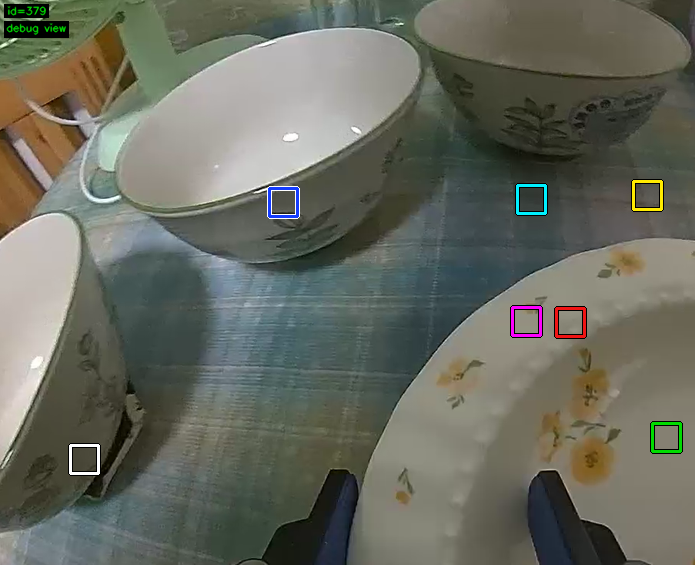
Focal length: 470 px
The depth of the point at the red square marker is 12 cm.
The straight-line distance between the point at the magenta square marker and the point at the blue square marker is 8 cm.
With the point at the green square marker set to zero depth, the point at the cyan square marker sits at 9 cm.
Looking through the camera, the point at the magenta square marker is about 13 cm away.
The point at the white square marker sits 13 cm from the camera.
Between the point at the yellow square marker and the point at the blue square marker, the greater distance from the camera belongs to the point at the yellow square marker.
